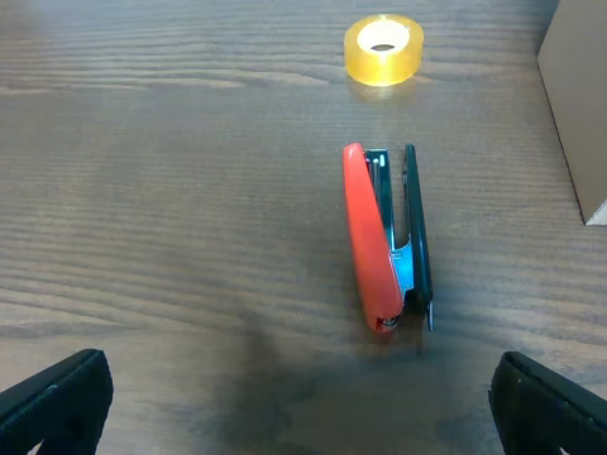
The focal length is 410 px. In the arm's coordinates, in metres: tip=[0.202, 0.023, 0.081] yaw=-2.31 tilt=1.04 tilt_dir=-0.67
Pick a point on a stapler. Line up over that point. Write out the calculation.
Stapler: at (393, 279)
Going straight down, the gripper lands at: (320, 427)
Error right in the picture ≈ 0.034 m
Error up in the picture ≈ 0.054 m
Picture right, in the arm's axes = (cos(yaw), sin(yaw)) = (cos(-2.31), sin(-2.31)) = (-0.674, -0.739)
Picture up, in the arm's axes = (-sin(yaw), cos(yaw)) = (0.739, -0.674)
Move = error right × picture right + error up × picture up = 0.034 × (-0.674, -0.739) + 0.054 × (0.739, -0.674) = (0.017, -0.062) m
New position = tip + move = (0.202, 0.023) + (0.017, -0.062) = (0.219, -0.039) m
Distance to move = √(0.017² + (-0.062)²) = 0.064 m
Lined up to begin with (within 0.02 m)? 0.064 ≥ 0.02, so no
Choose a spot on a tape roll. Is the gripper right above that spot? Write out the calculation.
Tape roll: at (386, 37)
Going straight down, the gripper lands at: (320, 427)
Error right in the picture ≈ 0.051 m
Error up in the picture ≈ 0.236 m
Picture right, in the arm's axes = (cos(yaw), sin(yaw)) = (cos(-2.31), sin(-2.31)) = (-0.674, -0.739)
Picture up, in the arm's axes = (-sin(yaw), cos(yaw)) = (0.739, -0.674)
Move = error right × picture right + error up × picture up = 0.051 × (-0.674, -0.739) + 0.236 × (0.739, -0.674) = (0.140, -0.197) m
New position = tip + move = (0.202, 0.023) + (0.140, -0.197) = (0.342, -0.174) m
Distance to move = √(0.140² + (-0.197)²) = 0.242 m
Lined up (within 0.02 m)? 0.242 ≥ 0.02, so no
